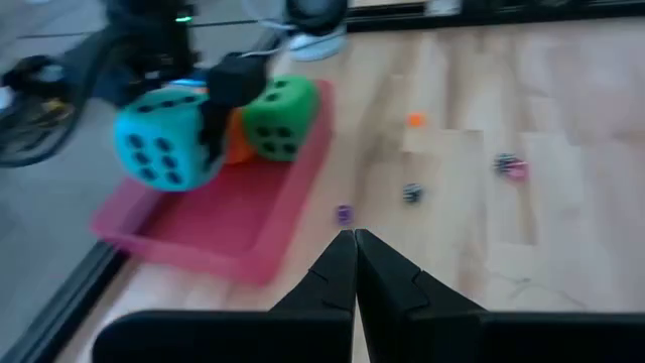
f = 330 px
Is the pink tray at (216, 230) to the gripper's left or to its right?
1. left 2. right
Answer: 1.
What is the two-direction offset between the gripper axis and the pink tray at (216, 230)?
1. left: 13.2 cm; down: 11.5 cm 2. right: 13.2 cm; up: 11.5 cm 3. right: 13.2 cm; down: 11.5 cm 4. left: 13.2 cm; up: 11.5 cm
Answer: 1.
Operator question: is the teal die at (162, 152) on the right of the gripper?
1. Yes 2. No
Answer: 2.
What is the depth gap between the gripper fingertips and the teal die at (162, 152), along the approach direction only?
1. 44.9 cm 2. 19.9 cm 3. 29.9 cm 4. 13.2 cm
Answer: 2.
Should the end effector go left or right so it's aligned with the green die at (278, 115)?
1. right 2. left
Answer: 2.
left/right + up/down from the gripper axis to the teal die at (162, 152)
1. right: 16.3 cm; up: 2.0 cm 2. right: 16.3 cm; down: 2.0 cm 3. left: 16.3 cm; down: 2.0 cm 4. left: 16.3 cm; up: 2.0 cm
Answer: 3.
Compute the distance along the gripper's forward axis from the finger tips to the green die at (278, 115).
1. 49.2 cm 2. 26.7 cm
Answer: 2.
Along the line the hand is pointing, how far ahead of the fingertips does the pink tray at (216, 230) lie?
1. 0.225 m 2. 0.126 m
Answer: 1.
